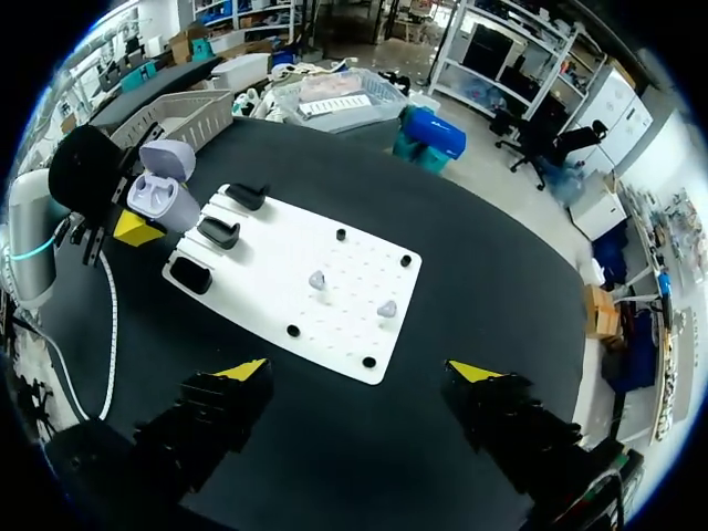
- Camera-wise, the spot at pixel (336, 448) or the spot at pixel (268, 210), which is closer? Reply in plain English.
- In the depth comparison of the spot at pixel (336, 448) and the spot at pixel (268, 210), the closer one is the spot at pixel (336, 448).
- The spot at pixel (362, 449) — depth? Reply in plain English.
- The spot at pixel (362, 449) has a depth from the camera of 7.6 inches.
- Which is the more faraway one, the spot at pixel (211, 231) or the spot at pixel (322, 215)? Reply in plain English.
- Of the two, the spot at pixel (211, 231) and the spot at pixel (322, 215), the farther is the spot at pixel (322, 215).
